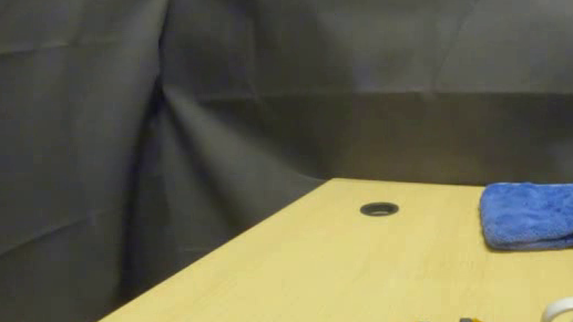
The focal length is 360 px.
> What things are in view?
Table, blue cloth, round desk hole, dark curtain, white curved object
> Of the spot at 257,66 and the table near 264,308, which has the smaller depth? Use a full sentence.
Of the spot at 257,66 and the table near 264,308, the camera is closer to the table near 264,308.
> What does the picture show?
A light wooden table with a folded blue cloth and a dark round grommet hole on it, in front of a dark fabric backdrop, with a white curved object partly visible at the lower right.
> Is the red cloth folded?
The cloth is blue, and it looks folded.
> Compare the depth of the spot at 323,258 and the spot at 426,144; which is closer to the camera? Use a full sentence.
Between the spot at 323,258 and the spot at 426,144, the lens is nearest to the spot at 323,258.
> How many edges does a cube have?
Twelve
